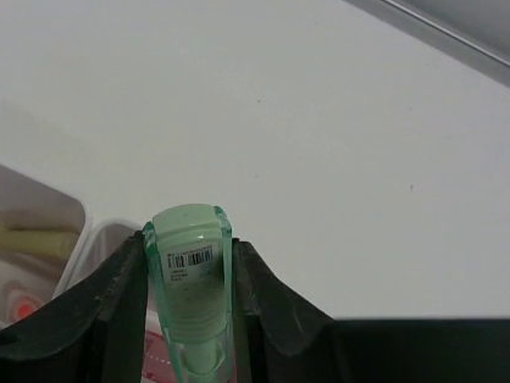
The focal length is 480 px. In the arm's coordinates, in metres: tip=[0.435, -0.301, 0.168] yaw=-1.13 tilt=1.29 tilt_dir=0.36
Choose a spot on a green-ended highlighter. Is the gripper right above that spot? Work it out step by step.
Green-ended highlighter: at (189, 236)
Spot straight below the gripper: (190, 252)
Offset right in the picture ≈ -0.004 m
Offset up in the picture ≈ 0.000 m
Picture right, in the arm's axes = (cos(yaw), sin(yaw)) = (cos(-1.13), sin(-1.13)) = (0.427, -0.904)
Picture up, in the arm's axes = (-sin(yaw), cos(yaw)) = (0.904, 0.427)
Move = offset right × picture right + offset up × picture up = -0.004 × (0.427, -0.904) + 0.000 × (0.904, 0.427) = (-0.002, 0.004) m
New position = tip + move = (0.435, -0.301) + (-0.002, 0.004) = (0.433, -0.297) m
Length of the move = √((-0.002)² + 0.004²) = 0.004 m
Lined up (within 0.02 m)? 0.004 < 0.02, so yes
